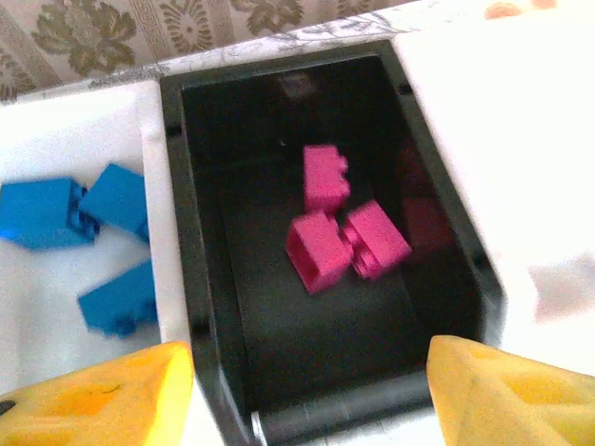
Prompt: What's the depth of the surface at (299, 131) in this frame in inches?
Response: 9.1 in

Prompt: how much further is the surface at (90, 212) than the black bin near (196, 259) from the cam
Report lengths in inches. (Use N/A if it's out of view.)
Response: 2.2 in

